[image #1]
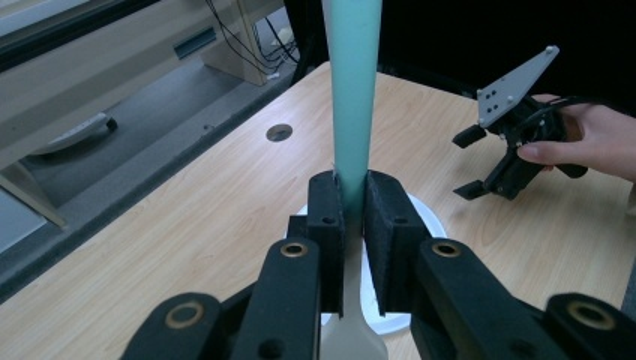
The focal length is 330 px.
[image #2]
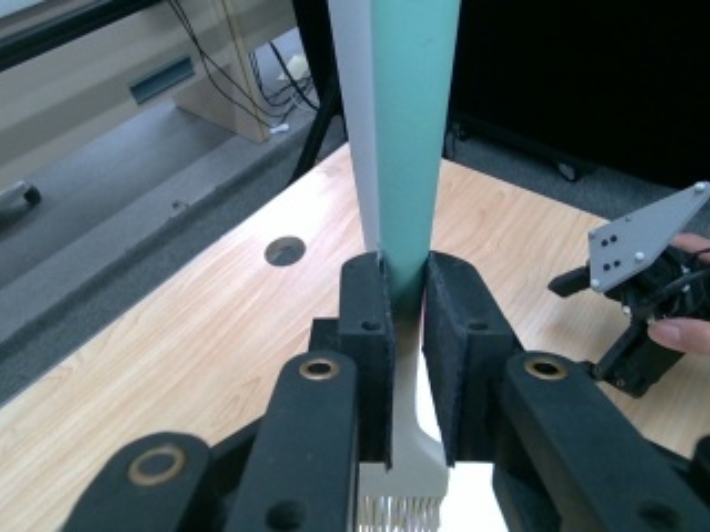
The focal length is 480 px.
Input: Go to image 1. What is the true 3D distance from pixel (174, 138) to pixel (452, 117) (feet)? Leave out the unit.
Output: 4.8
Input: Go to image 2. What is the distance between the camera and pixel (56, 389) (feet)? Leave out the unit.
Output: 1.6
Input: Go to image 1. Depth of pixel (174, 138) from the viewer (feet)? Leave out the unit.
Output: 5.4
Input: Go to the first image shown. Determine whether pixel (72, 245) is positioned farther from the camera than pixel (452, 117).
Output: yes
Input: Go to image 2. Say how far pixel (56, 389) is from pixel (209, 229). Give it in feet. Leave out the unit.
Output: 3.7
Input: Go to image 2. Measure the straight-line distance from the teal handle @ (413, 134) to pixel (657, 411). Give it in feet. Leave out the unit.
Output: 1.4
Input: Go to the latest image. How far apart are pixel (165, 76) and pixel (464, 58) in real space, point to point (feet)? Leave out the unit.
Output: 3.0
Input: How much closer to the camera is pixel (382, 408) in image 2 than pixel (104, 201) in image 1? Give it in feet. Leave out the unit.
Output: 4.4
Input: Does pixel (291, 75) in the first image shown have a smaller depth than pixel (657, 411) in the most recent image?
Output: no
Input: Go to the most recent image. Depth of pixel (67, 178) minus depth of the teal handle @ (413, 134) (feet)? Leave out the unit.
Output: 5.7
